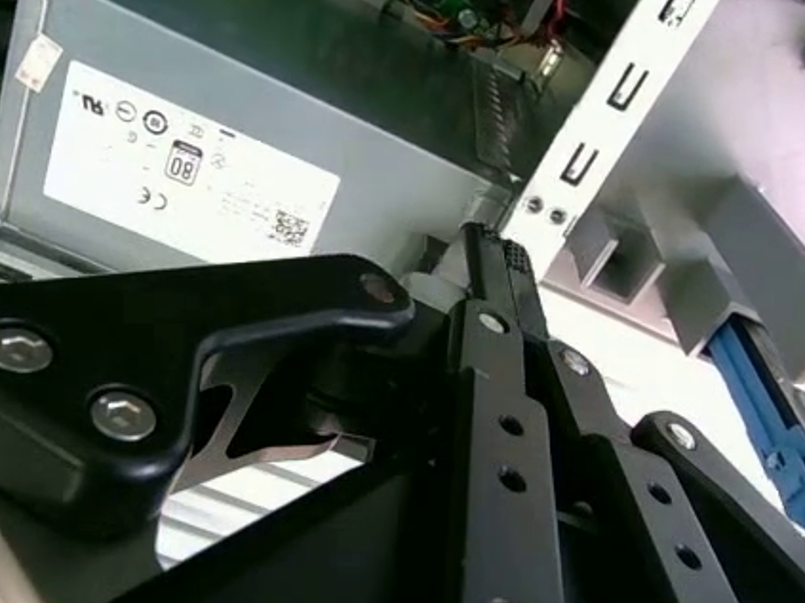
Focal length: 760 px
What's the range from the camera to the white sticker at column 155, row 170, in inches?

8.4 inches or so.

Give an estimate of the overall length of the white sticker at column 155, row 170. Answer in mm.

Roughly 77 millimetres.

